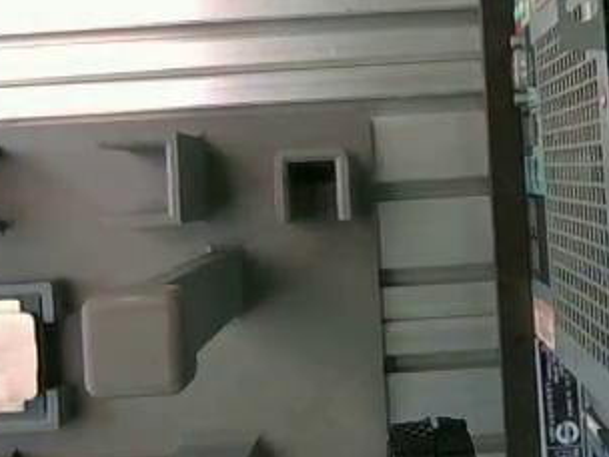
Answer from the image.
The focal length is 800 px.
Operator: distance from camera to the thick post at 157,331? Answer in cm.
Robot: 23.2
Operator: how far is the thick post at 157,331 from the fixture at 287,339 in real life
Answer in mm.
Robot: 145
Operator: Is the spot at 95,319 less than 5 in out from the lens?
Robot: No.
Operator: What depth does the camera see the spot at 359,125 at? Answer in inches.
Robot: 14.3
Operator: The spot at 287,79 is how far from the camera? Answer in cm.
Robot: 36.8
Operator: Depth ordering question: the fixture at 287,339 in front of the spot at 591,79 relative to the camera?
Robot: No.
